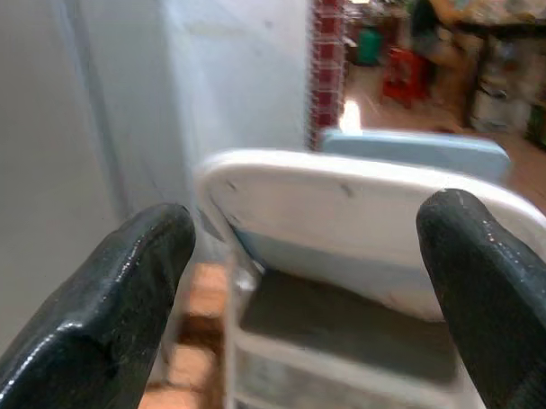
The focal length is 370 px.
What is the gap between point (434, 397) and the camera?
507 mm

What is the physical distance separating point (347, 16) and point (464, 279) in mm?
783

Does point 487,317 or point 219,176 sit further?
point 219,176

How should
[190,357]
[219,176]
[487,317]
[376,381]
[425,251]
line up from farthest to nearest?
[190,357], [376,381], [219,176], [425,251], [487,317]

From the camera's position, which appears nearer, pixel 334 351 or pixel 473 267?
pixel 473 267

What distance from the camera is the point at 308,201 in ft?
1.280

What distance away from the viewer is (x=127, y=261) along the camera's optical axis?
68 millimetres

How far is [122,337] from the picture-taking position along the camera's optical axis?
6.4 cm

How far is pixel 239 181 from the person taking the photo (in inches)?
16.08

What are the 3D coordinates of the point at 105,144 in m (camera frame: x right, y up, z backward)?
(-0.232, 0.084, -0.505)

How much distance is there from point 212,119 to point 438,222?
861 mm

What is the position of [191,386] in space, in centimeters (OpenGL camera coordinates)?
(-17.0, -37.7, -76.1)

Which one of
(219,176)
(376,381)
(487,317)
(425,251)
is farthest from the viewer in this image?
(376,381)

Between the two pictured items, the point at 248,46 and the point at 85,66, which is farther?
the point at 248,46

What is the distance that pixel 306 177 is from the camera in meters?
0.359

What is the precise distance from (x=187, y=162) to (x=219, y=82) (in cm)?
21.9

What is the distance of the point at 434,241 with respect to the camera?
0.092 meters

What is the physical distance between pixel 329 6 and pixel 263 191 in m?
0.526

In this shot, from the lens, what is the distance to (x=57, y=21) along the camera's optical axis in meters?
0.414

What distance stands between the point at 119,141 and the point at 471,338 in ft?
1.823

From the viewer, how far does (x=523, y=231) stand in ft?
1.016

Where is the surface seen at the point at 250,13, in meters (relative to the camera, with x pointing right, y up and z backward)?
(-0.049, 0.415, -0.788)

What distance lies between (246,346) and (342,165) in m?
0.381
